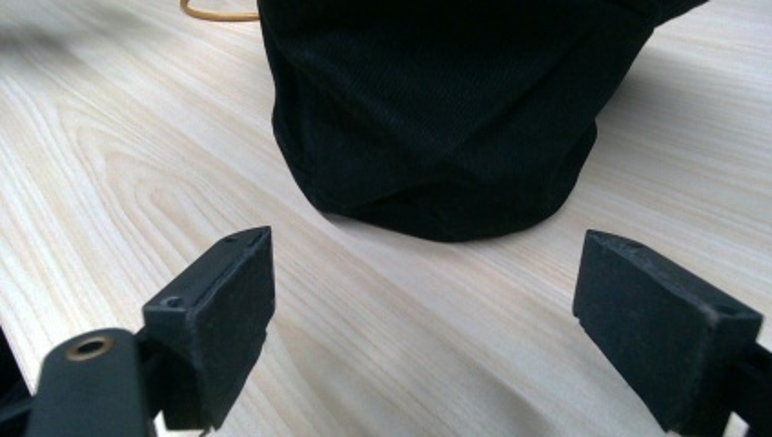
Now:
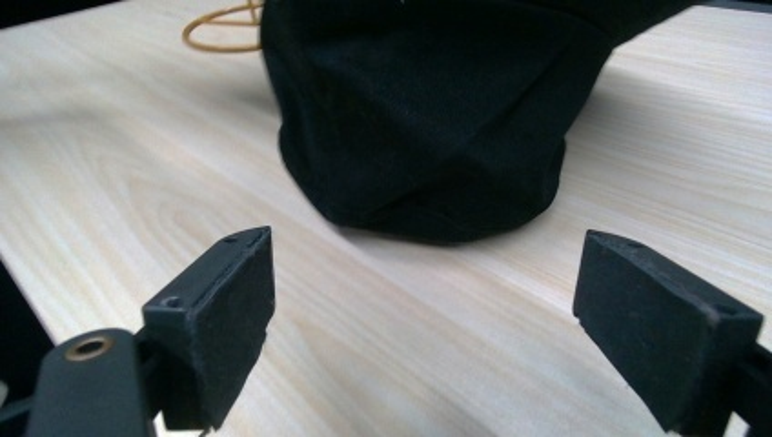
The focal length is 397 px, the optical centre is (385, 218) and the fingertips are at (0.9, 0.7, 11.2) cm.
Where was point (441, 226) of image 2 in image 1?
[432, 227]
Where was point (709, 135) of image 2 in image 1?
[757, 125]
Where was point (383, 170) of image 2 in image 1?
[371, 165]
